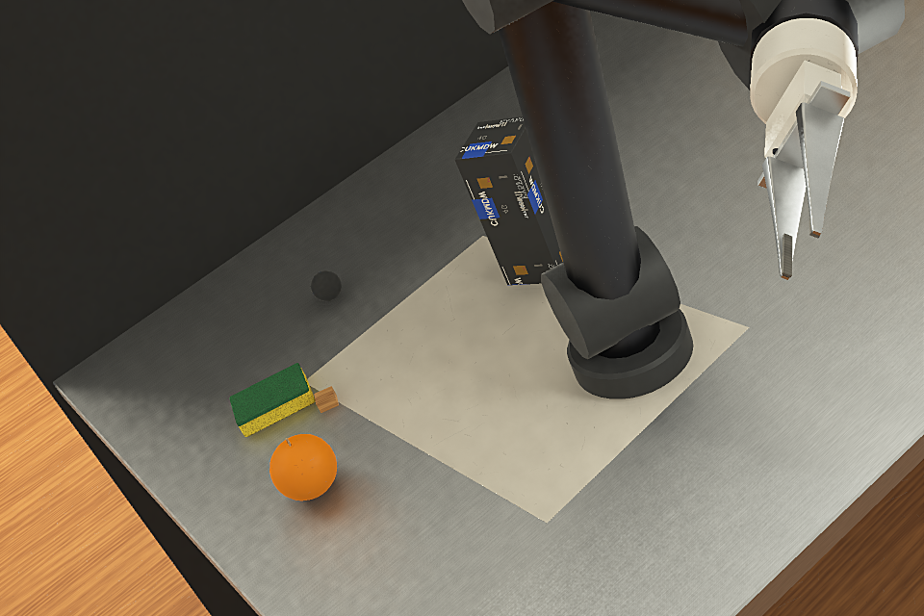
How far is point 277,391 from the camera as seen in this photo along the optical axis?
146.1 centimetres

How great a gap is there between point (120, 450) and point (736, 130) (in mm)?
864

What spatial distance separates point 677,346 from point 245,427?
0.510m

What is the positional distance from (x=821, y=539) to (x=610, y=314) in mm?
294

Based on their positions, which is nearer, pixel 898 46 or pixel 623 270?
pixel 623 270

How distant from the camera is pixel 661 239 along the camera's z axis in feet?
4.824

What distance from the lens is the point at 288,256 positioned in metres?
1.756

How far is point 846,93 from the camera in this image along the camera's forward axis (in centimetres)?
79.1

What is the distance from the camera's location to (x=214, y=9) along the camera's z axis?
168.3 cm

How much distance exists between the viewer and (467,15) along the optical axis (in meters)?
1.915

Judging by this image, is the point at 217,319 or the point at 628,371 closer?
the point at 628,371

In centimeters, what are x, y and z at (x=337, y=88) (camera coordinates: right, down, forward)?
(-18.1, -31.9, 182.6)

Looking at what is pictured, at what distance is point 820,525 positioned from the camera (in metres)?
1.063

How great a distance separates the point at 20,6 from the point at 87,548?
1290 mm

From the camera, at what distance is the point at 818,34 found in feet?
2.789

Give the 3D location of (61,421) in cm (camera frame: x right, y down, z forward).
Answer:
(-92.6, 26.1, 290.5)

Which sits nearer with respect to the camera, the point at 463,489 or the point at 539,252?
the point at 463,489
